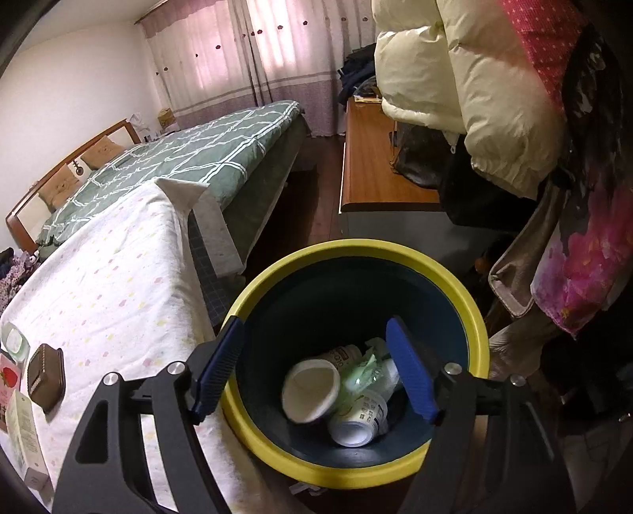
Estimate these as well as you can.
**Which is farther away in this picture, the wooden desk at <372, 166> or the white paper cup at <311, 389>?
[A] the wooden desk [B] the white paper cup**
A

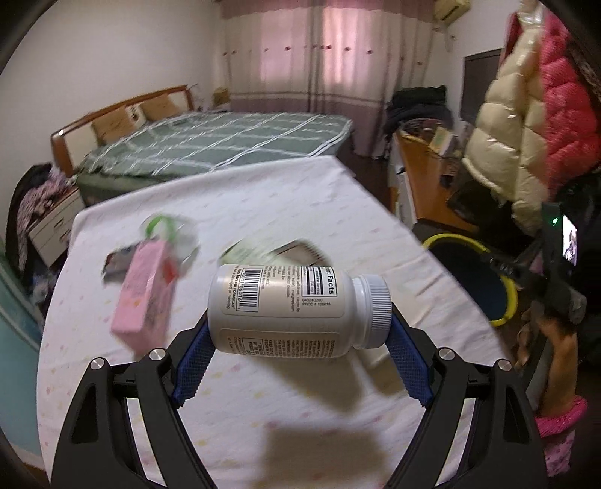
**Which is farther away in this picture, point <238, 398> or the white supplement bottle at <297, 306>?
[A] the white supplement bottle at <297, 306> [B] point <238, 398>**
B

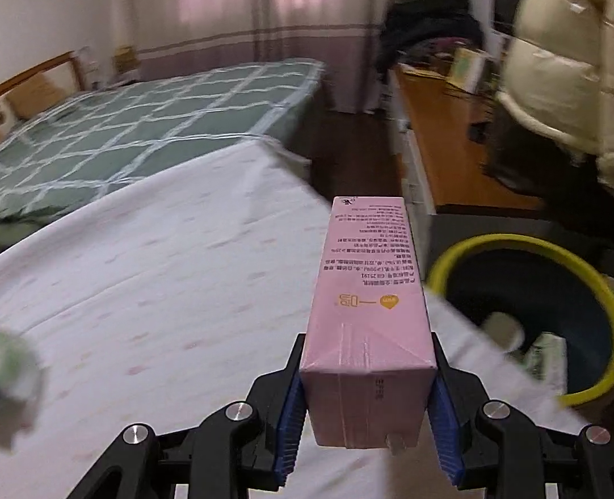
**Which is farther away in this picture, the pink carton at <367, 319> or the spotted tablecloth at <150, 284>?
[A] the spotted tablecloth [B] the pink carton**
A

